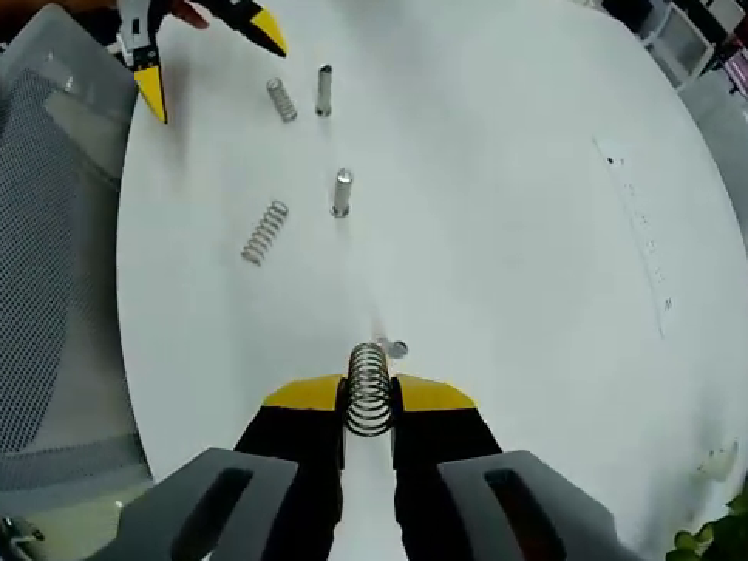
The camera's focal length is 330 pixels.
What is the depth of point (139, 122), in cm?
28.2
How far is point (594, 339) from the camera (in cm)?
25.3
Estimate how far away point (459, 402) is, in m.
0.082
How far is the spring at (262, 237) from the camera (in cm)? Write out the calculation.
Actual size ≈ 5.2 cm
Edge pixels: (250, 260), (281, 203)
Size in pixels = √((281 − 250)² + (260 − 203)²) = 65 px
Distance from the camera = focal length × actual size ÷ size in pixels = 330 × 5.2 ÷ 65 = 26.4 cm
